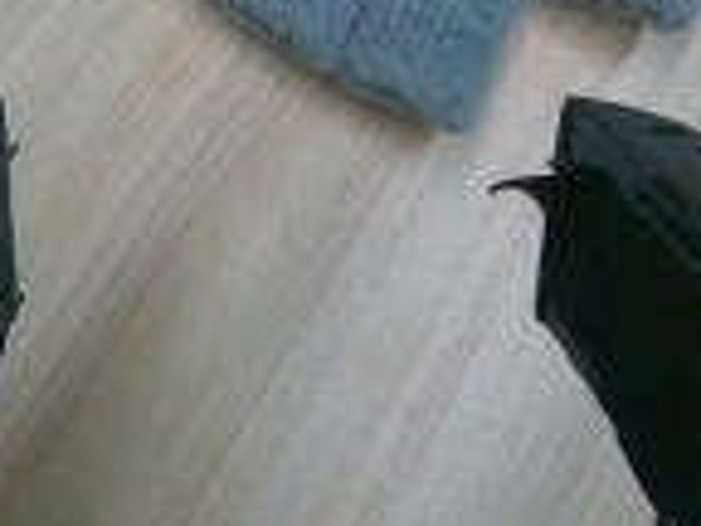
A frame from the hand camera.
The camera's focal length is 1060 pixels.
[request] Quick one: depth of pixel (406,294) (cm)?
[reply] 18.3 centimeters
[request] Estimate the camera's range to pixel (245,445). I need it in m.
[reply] 0.172 meters
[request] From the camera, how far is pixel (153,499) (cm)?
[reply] 16.7 centimeters
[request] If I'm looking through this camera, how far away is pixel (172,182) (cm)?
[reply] 17.4 centimeters
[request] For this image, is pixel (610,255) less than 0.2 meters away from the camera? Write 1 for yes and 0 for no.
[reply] 1
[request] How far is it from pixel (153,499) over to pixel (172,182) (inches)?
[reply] 2.0 inches
